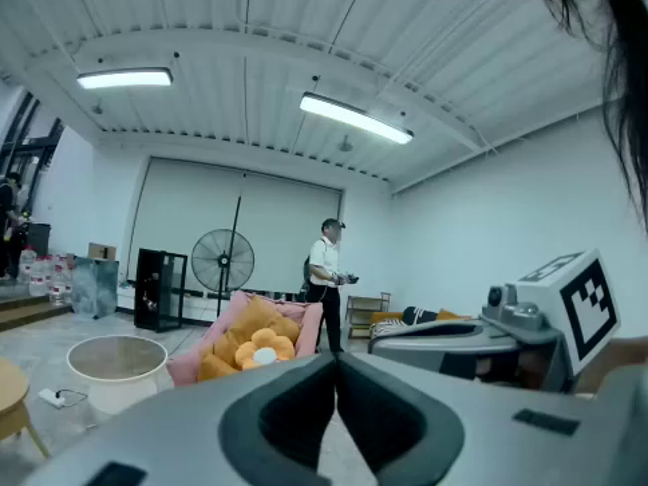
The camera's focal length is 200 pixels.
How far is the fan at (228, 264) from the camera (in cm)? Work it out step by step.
Real span: about 76.8 cm
Edge pixels: (198, 282), (252, 251)
Span in pixels = sqrt((252 - 198)^2 + (282 - 251)^2) = 62 px
Depth = focal length * real span / span in pixels = 200 * 76.8 / 62 = 247.7 cm
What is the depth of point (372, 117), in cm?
164.9
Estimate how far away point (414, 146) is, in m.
2.46
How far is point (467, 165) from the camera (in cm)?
224.4
